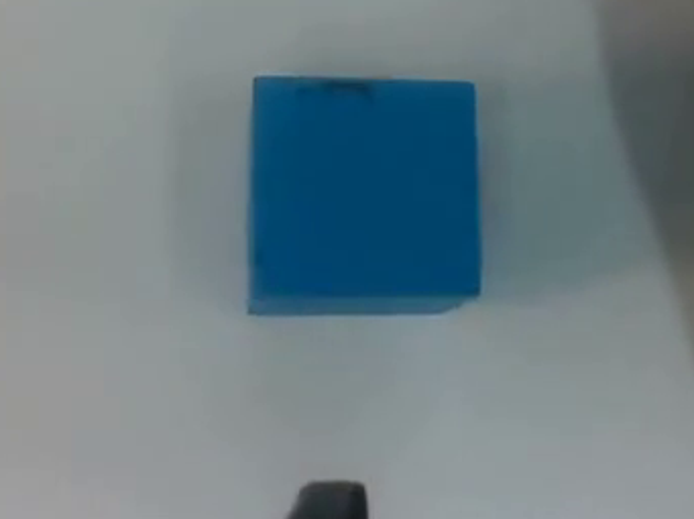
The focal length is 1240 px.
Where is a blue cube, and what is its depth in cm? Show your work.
Location: (363, 161)
Edge pixels: (251, 196), (477, 196)
Span in pixels = 477 − 251 = 226 px
True span ≈ 4.9 cm
Depth = focal length × true span ÷ span in pixels = 1240 × 4.9 ÷ 226 = 26.9 cm
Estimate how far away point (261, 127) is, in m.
0.271
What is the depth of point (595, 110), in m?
0.334
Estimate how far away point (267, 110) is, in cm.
27.1
